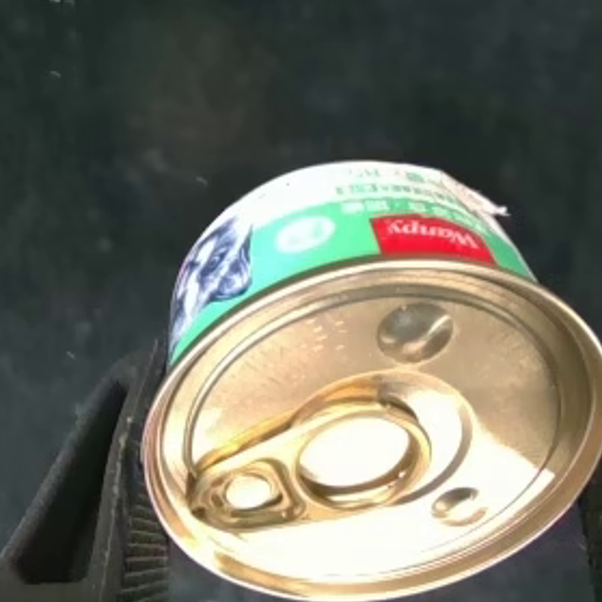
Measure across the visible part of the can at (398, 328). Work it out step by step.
Actual span ≈ 7.1 cm
Edge pixels: (338, 601), (433, 171)
Apparent span = √((433 - 338)² + (601 - 171)²) = 440 px
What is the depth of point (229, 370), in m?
0.091
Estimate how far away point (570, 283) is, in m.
0.173
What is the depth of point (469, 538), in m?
0.114
